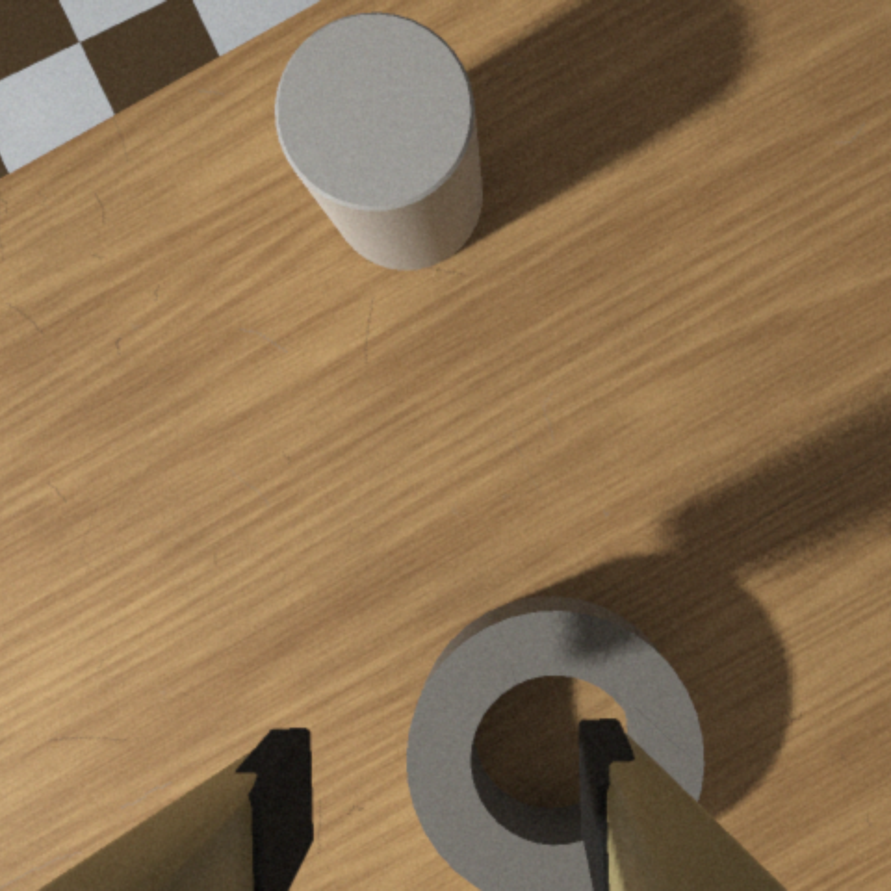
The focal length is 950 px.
The three-part move needed to put the fingertips on the cylinder is one centimetre left, ten centimetres up and one centimetre forward.
The approach-axis offset between the TCP and the surface at (x=834, y=108) is six centimetres.
The gap between the jaw tips and the roll of tape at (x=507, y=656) is about four centimetres.
The surface at (x=142, y=65) is positioned to the gripper's left.
With the gripper as reference, the surface at (x=834, y=108) sits to the right.
The forward distance from the fingertips along the tool axis to the surface at (x=142, y=65) is six centimetres.
In the end effector frame, the vertical misalignment between the approach axis and the surface at (x=142, y=65) is thirteen centimetres up.
